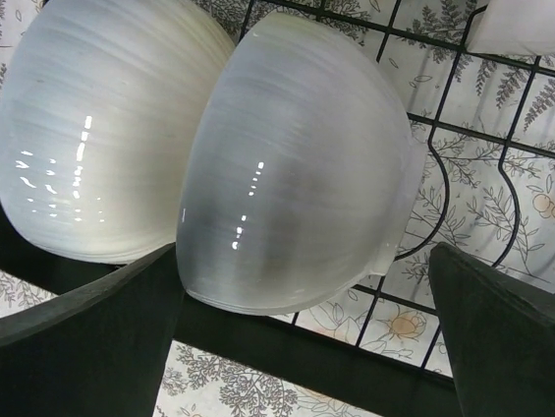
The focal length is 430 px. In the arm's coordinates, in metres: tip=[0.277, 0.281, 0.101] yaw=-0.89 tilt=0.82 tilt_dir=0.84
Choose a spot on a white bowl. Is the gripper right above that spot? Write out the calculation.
White bowl: at (305, 170)
Where the gripper would land: (306, 251)
Error right in the image ≈ 0.006 m
Error up in the image ≈ 0.028 m
Image right, in the arm's axes = (cos(yaw), sin(yaw)) = (cos(-0.89), sin(-0.89)) = (0.629, -0.777)
Image up, in the arm's axes = (-sin(yaw), cos(yaw)) = (0.777, 0.629)
Move = error right * image right + error up * image up = 0.006 * (0.629, -0.777) + 0.028 * (0.777, 0.629) = (0.026, 0.013) m
Goal = tip + move = (0.277, 0.281) + (0.026, 0.013) = (0.303, 0.294) m
Distance to move = sqrt(0.026^2 + 0.013^2) = 0.029 m
Lined up (within 0.02 m)? 0.029 >= 0.02, so no
